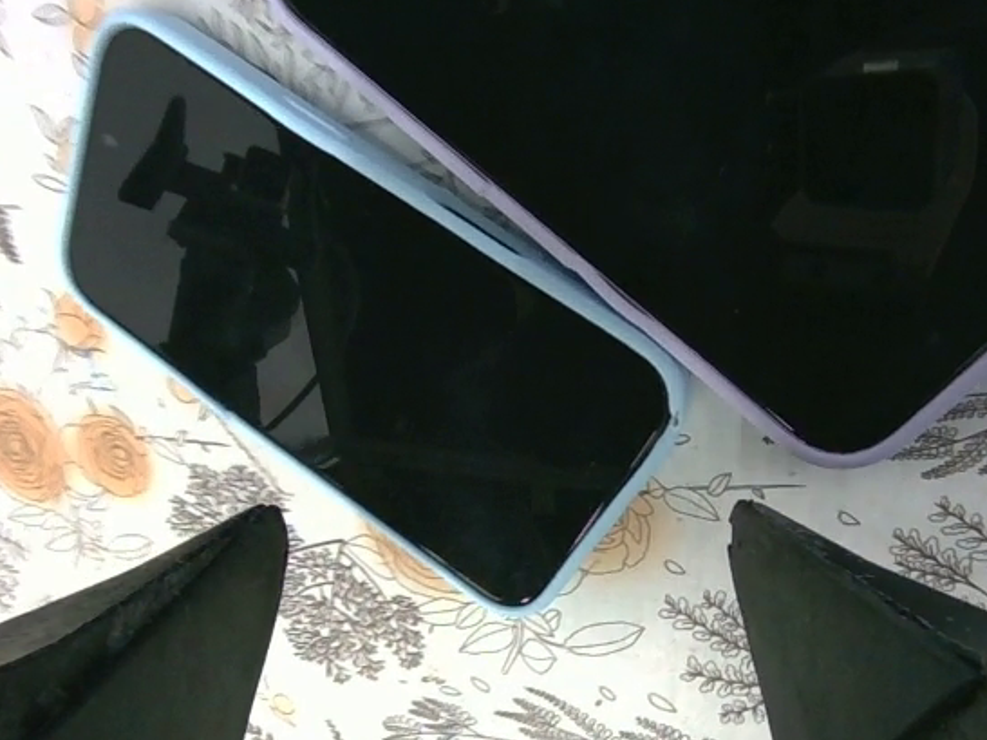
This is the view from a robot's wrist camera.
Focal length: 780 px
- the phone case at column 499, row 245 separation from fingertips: 5.3 centimeters.
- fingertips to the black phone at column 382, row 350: 4.7 centimeters.
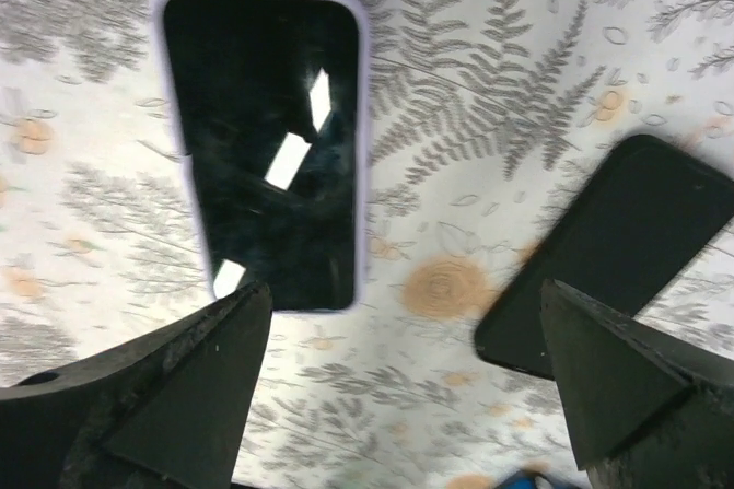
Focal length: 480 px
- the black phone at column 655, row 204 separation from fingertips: 14.2 centimeters.
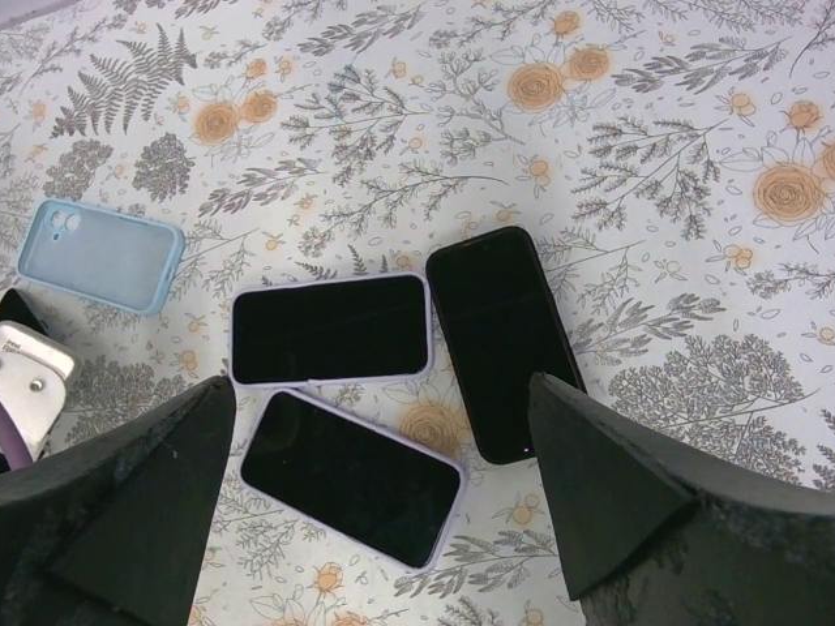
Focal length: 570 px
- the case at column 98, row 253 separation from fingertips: 40.9 centimeters.
